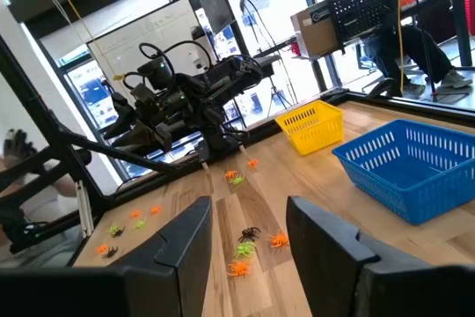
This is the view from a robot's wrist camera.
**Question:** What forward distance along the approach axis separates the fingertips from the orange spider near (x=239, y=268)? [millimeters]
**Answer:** I'd say 196 millimeters.

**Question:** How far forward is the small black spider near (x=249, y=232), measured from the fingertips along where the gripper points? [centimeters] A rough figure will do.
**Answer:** Looks like 26 centimeters.

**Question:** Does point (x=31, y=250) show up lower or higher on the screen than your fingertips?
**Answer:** Point (x=31, y=250) is lower in the picture.

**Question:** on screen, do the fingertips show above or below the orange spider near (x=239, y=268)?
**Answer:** The fingertips appear above the orange spider near (x=239, y=268) in the 2D image.

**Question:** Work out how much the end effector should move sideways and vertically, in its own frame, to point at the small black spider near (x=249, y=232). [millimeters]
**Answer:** Move the gripper 22 millimeters right and 193 millimeters down.

